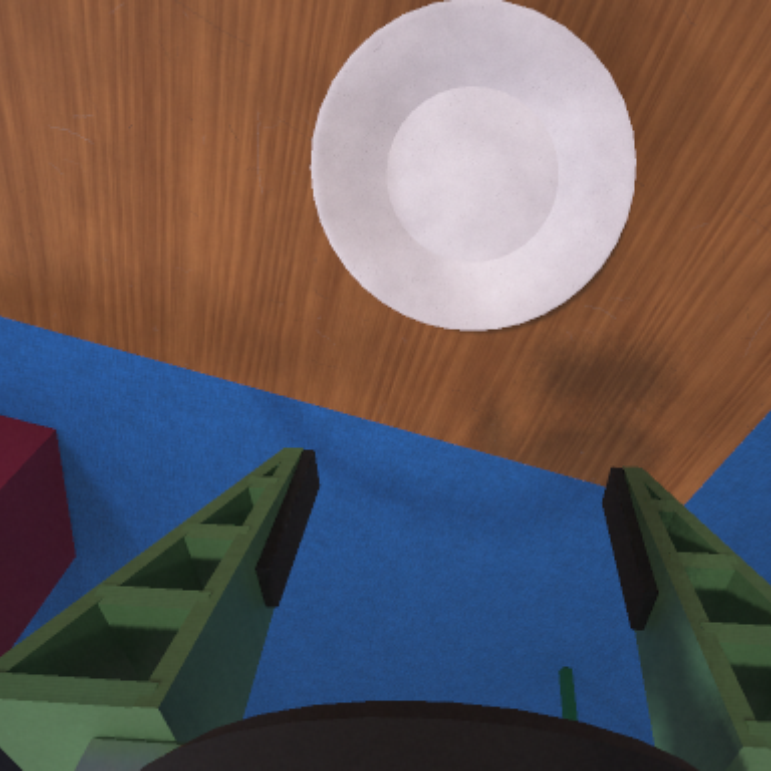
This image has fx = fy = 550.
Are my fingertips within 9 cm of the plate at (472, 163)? no
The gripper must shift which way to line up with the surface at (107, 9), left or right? left
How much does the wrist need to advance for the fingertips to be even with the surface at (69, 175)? 21.9 cm
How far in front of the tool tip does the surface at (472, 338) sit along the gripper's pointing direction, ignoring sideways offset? 22.2 cm
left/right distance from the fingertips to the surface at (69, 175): 22.3 cm left
